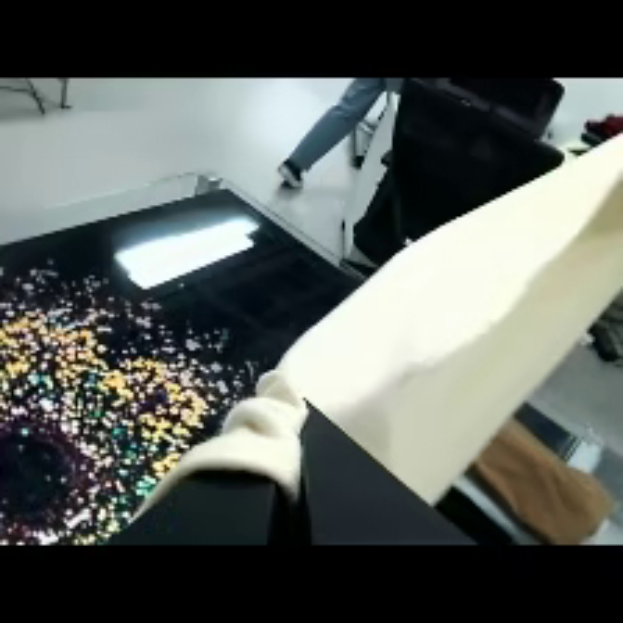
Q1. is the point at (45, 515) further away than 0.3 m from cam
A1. Yes

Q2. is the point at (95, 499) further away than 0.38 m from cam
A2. Yes

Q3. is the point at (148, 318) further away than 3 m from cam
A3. No

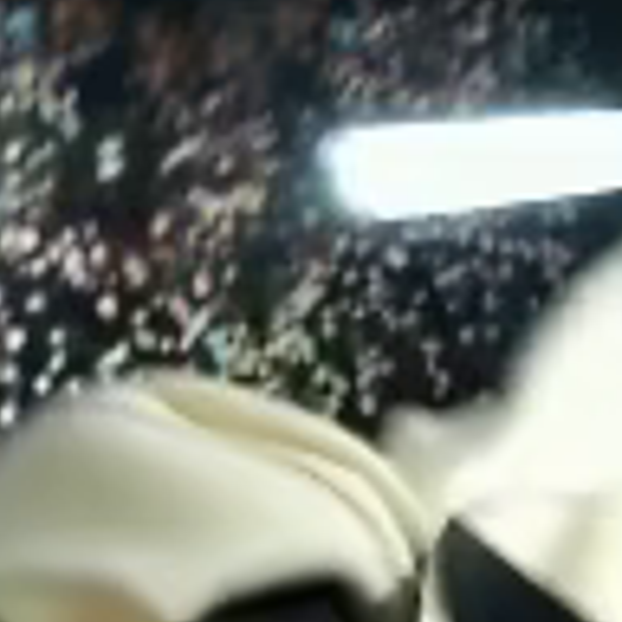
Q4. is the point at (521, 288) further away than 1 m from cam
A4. No

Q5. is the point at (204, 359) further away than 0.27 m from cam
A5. Yes

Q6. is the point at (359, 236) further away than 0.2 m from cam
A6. Yes

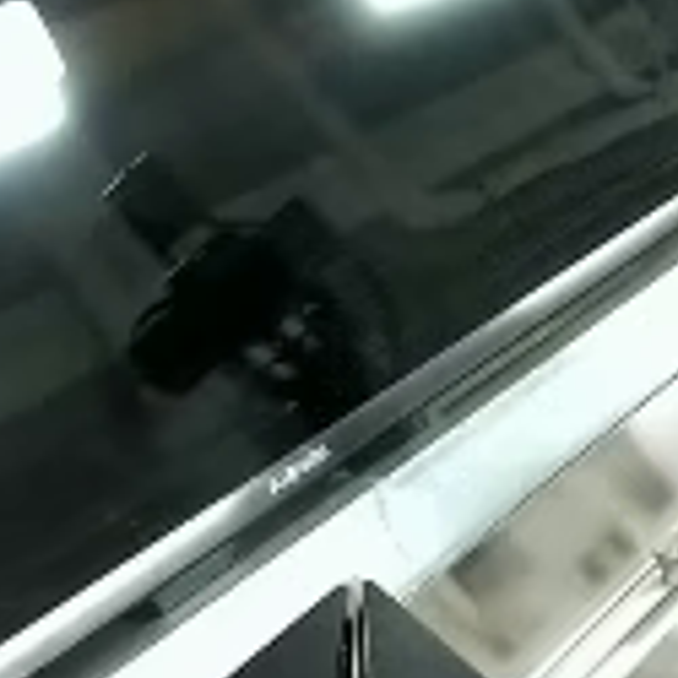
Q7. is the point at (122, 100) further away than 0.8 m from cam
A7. No

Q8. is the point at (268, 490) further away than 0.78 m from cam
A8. No

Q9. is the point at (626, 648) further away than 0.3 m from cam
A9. Yes

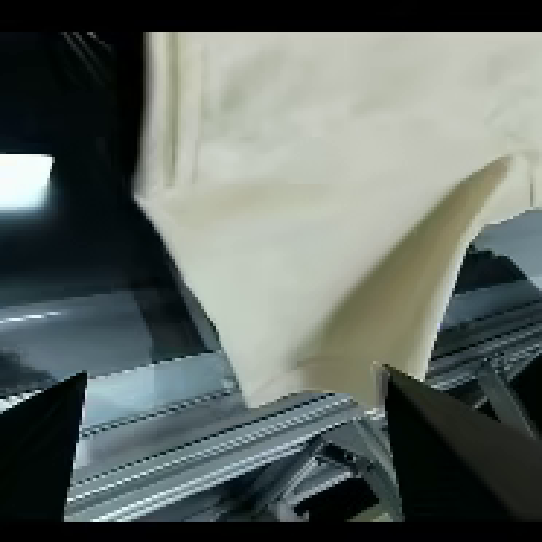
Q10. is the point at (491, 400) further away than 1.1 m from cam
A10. No

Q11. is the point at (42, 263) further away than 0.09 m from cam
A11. Yes

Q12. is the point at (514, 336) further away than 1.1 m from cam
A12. No

